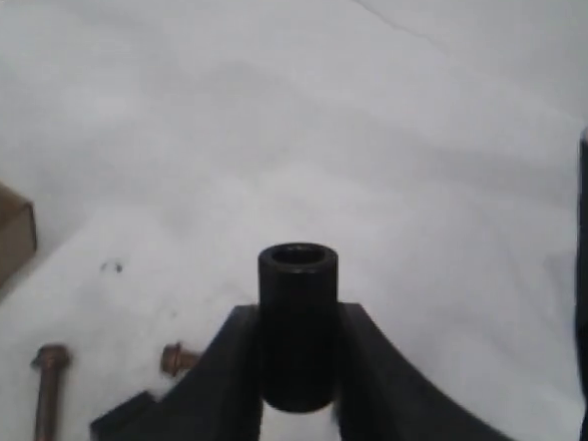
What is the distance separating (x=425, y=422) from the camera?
0.070m

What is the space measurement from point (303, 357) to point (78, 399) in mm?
209

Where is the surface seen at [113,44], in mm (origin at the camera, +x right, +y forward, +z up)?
(-145, 392, 141)

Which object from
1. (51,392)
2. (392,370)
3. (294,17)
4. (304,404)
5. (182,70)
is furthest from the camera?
(294,17)

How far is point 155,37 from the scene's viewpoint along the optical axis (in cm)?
40.8

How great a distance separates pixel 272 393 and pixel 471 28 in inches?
21.45

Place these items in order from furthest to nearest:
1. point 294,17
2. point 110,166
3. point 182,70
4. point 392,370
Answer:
point 294,17 → point 182,70 → point 110,166 → point 392,370

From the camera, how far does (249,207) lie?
0.357 metres

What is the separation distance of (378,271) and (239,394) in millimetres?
287

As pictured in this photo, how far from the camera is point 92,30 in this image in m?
0.392

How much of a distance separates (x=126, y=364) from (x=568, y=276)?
1.124 ft

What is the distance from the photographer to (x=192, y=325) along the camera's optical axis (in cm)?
30.4

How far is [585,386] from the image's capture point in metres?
0.342

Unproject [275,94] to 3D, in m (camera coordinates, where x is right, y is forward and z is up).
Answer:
(-0.016, 0.418, 0.108)

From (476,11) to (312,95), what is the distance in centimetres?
27.1

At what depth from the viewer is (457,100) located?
0.482m

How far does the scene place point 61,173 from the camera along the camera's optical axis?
1.076 ft

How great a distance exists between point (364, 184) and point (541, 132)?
219mm

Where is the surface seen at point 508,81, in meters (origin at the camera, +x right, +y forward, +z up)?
(0.226, 0.520, 0.147)

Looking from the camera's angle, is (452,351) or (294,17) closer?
(452,351)

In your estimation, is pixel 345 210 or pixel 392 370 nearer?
pixel 392 370

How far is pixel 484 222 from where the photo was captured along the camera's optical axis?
0.414m

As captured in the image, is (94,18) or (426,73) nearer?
(94,18)
